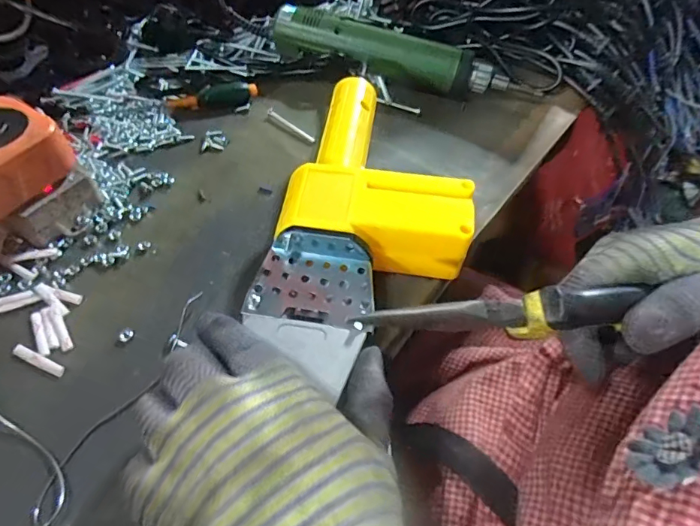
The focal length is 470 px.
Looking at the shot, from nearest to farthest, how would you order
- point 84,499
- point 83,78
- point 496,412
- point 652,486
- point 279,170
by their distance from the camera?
point 652,486 → point 84,499 → point 496,412 → point 279,170 → point 83,78

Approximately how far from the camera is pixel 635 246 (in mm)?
244

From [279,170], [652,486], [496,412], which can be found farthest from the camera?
[279,170]

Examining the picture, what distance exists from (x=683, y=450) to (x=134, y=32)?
53.1 cm

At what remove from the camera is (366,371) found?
0.231 m

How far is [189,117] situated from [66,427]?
259 millimetres

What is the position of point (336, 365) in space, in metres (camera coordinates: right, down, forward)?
(-0.007, 0.052, 0.237)

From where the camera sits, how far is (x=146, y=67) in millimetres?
436

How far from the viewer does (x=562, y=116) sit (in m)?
0.432

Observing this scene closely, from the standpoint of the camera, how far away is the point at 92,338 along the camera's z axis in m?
0.260

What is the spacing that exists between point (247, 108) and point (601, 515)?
376 millimetres

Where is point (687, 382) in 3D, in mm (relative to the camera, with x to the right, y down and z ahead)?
(144, 51, 199)

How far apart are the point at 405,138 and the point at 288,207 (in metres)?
0.164

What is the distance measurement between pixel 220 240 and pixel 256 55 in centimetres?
24.6

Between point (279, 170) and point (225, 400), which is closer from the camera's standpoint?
point (225, 400)

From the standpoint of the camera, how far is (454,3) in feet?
1.578

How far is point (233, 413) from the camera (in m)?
0.183

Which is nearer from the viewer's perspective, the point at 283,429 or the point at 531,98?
the point at 283,429

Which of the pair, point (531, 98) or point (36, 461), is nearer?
point (36, 461)

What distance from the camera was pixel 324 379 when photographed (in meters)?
0.232

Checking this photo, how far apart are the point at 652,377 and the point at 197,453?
23.9cm

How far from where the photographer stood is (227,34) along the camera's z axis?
470mm

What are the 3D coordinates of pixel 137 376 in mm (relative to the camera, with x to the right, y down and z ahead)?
(-112, 59, 246)
